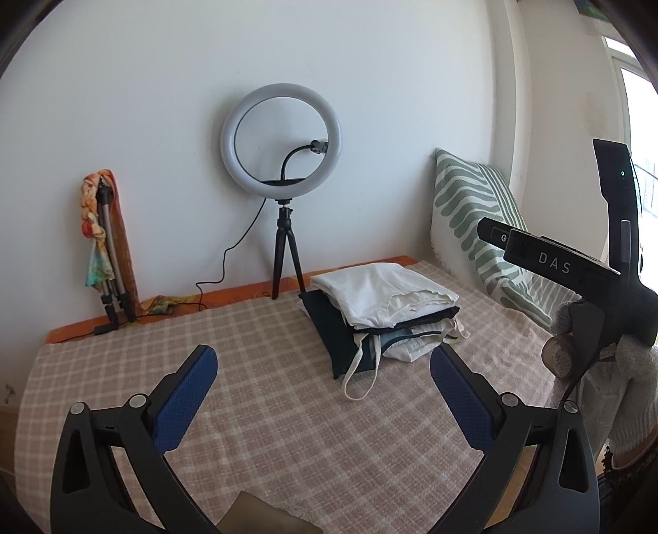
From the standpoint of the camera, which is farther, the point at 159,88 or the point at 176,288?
the point at 176,288

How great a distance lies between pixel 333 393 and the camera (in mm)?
351

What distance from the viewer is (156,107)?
1.131ft

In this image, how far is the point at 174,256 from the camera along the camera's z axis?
509 mm

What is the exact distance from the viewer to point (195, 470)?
0.207m

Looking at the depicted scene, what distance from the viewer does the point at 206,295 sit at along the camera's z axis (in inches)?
22.65

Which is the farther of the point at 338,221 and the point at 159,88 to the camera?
the point at 338,221

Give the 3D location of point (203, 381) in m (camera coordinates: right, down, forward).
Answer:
(-0.051, 0.046, 0.090)

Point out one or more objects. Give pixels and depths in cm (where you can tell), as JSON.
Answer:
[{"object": "black mini tripod", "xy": [281, 241], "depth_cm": 55.7}, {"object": "white knit glove", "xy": [629, 394]}, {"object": "coloured scarf", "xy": [99, 264]}]

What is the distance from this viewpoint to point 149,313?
478mm

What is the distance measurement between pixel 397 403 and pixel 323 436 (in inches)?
4.87

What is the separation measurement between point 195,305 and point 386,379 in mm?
443

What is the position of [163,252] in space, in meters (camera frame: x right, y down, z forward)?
(-0.365, -0.045, 0.490)

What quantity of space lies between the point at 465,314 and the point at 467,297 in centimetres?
9.7

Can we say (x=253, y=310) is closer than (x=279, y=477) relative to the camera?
No

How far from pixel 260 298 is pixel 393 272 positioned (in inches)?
12.22

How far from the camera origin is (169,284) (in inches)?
20.79

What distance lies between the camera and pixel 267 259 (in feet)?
2.107
